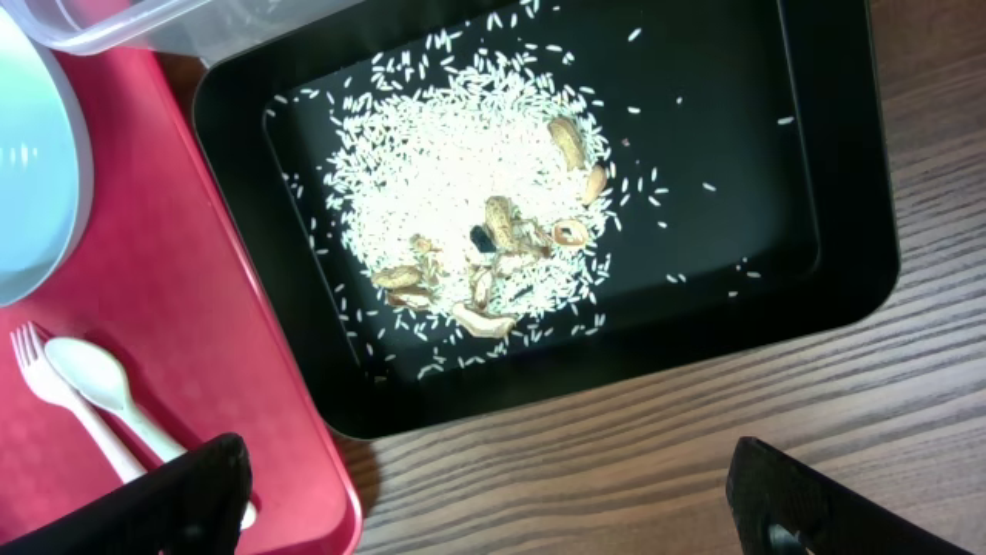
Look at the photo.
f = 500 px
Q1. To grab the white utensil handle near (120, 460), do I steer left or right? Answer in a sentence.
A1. From the hand's current position, the white utensil handle near (120, 460) is to the left.

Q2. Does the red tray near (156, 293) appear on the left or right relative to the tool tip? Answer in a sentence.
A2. Measured against the claw, the red tray near (156, 293) lies left.

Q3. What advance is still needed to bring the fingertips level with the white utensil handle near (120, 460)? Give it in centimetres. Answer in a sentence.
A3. In the pointing direction, the distance still to close between the jaws and the white utensil handle near (120, 460) is 15.9 centimetres.

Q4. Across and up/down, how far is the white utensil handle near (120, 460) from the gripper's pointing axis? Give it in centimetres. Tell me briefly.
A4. Go 22.9 centimetres to the left and 16.0 centimetres down.

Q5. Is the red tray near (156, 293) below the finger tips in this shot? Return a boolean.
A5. False.

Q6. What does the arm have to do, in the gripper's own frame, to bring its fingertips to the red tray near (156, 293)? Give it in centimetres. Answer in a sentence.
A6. Go 19.1 centimetres to the left, 5.5 centimetres down and 18.0 centimetres forward.

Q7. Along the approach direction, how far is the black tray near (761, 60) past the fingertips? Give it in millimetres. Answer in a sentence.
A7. Looking down the gripper's axis, the fingertips are behind the black tray near (761, 60) by 171 millimetres.

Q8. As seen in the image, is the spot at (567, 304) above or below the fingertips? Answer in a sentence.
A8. In the image, the spot at (567, 304) is above the fingertips.

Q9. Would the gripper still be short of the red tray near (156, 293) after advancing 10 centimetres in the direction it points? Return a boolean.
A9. True

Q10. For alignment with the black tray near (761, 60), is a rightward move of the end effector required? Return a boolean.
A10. True

